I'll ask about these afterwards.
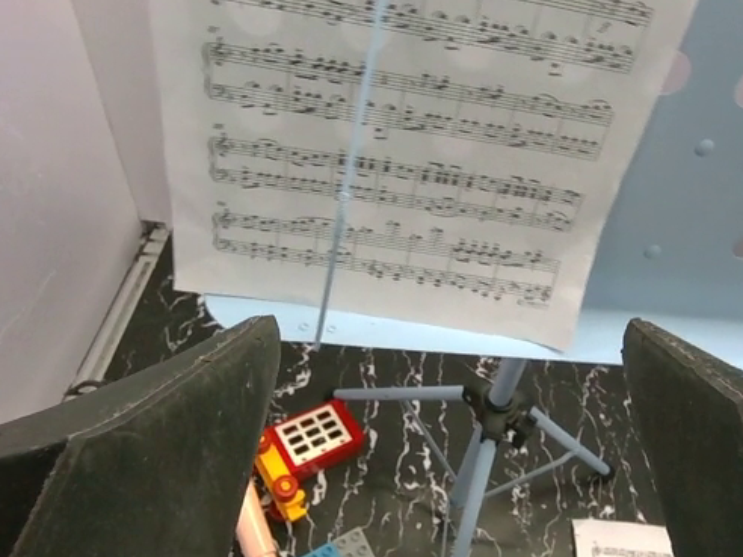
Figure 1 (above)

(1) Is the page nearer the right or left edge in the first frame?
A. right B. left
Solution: A
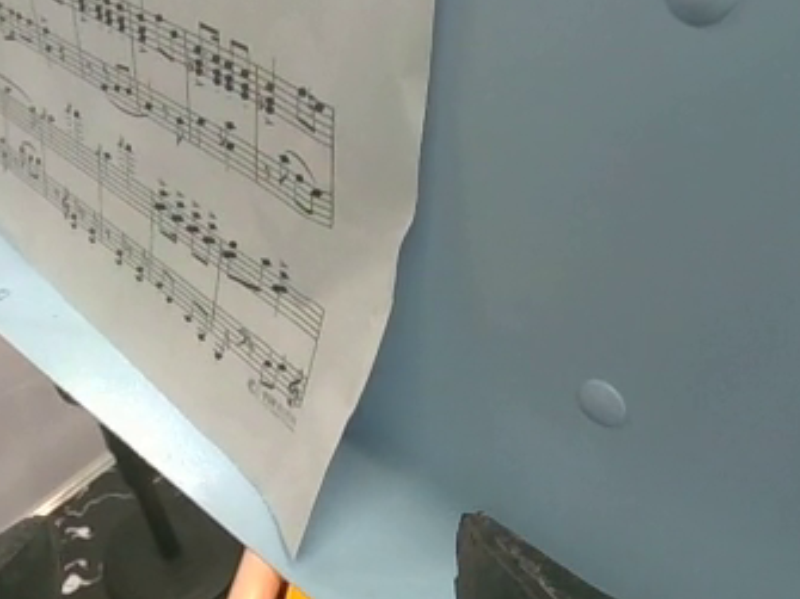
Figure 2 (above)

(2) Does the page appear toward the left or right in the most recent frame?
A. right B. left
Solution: B
